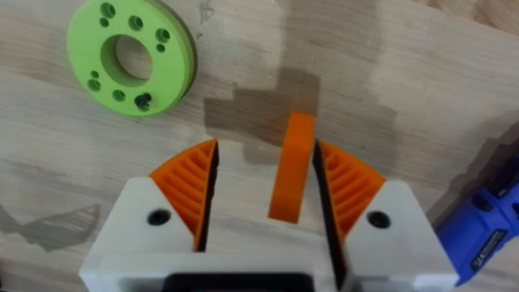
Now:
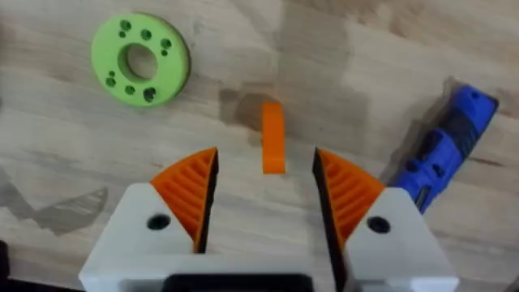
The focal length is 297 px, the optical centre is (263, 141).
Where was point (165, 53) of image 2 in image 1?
[161, 48]
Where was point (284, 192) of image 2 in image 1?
[310, 219]
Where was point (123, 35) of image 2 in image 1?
[106, 23]
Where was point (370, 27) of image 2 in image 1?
[444, 14]
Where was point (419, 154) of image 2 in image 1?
[494, 187]
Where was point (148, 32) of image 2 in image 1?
[139, 20]
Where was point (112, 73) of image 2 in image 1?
[95, 73]
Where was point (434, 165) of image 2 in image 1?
[514, 205]
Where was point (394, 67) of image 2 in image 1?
[471, 70]
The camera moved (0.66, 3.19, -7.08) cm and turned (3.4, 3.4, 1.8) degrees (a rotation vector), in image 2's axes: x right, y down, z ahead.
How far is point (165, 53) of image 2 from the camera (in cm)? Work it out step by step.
Match in image 1: (161, 48)
Lens distortion: small
With the camera's turn undone = (161, 48) rotated by (-3.4, -3.4, -1.8) degrees = (140, 69)
Shift in x = 140 - 165 = -25 px
Pixels from centre = 140 - 263 = -123 px
Depth = (focal length * move right - pixels from centre * move ahead) / shift = (297 * 0.66 - (-123) * (-7.08)) / (-25) = (196.02 - 870.84) / (-25) = -674.82 / (-25) = 27.0 cm
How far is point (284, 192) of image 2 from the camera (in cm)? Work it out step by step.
Match in image 1: (310, 219)
Lens distortion: small
With the camera's turn undone = (310, 219) rotated by (-3.4, -3.4, -1.8) degrees = (295, 236)
Shift in y = 236 - 192 = 44 px
Pixels from centre = 236 - 141 = 95 px
Depth = (focal length * move down - pixels from centre * move ahead) / shift = (297 * 3.19 - 95 * (-7.08)) / 44 = (947.43 - (-672.6)) / 44 = 1620.03 / 44 = 36.8 cm
